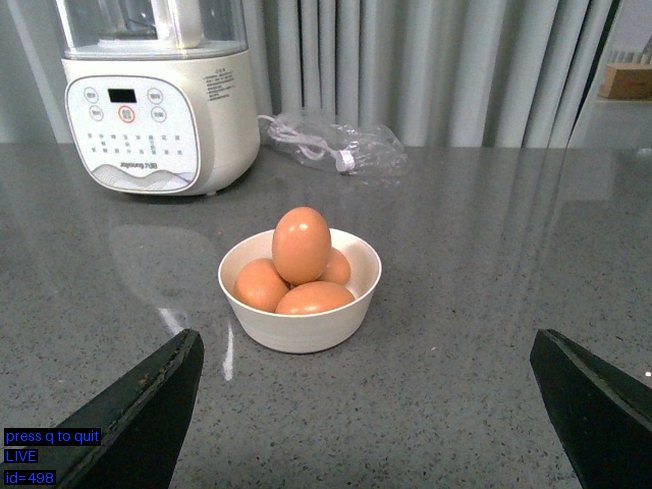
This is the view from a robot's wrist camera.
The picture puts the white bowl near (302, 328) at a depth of 10 in.
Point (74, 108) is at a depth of 17 in.
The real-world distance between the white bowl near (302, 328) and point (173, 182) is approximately 12 in.
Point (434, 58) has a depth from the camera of 26 in.
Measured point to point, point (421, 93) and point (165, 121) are 17 in apart.
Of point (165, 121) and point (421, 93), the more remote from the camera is point (421, 93).
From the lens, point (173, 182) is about 18 in away.
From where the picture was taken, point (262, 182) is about 22 in away.
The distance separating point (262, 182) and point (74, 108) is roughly 9 in.
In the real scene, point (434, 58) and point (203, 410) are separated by 25 in, point to point.
